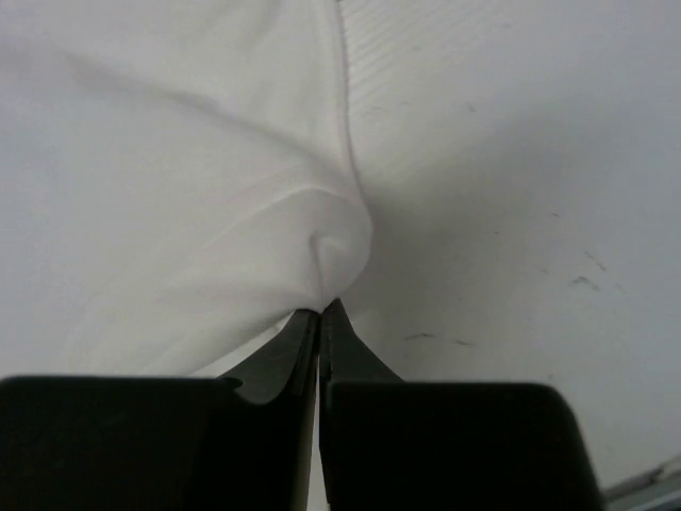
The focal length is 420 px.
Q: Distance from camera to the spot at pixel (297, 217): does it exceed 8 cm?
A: Yes
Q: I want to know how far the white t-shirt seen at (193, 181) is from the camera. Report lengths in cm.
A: 19.2 cm
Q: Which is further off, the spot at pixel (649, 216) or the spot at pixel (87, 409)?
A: The spot at pixel (649, 216)
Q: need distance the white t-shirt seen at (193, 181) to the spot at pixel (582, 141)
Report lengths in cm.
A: 17.8 cm
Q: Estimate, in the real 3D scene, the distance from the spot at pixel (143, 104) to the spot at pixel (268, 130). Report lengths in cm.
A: 5.7 cm
